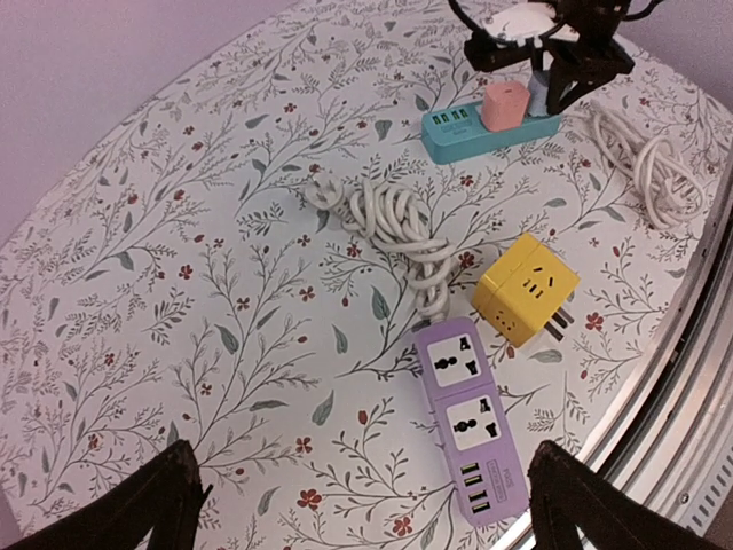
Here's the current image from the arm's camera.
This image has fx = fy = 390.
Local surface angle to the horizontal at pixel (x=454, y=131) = 5°
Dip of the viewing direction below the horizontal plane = 66°
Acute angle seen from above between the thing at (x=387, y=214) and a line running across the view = 48°
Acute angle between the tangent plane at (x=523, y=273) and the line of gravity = 89°
